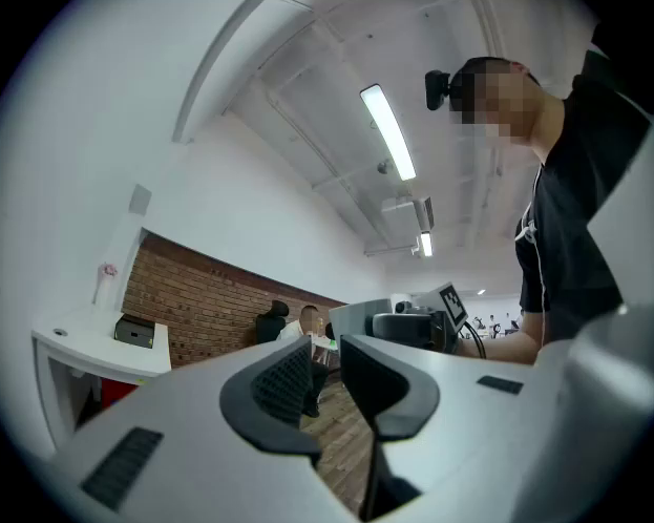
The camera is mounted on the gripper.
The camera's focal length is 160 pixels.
(1) Does pixel [216, 201] appear deeper in the image than pixel [455, 312]? (Y/N)
Solution: Y
(2) Is the camera closer to pixel [425, 183] than to pixel [346, 149]? (Y/N)
Solution: N
(3) depth from camera for pixel [430, 145]
(Unit: centimetres) Tell me briefly.
Solution: Looks like 153 centimeters.
(4) How far from the camera would you say pixel [205, 140] is? (Unit: centimetres) Tell me briefly.
Solution: Roughly 106 centimeters.
(5) Please report the distance between the lens and pixel [301, 253]. (Unit: centimetres) Tell me briefly.
Solution: It's 207 centimeters away.
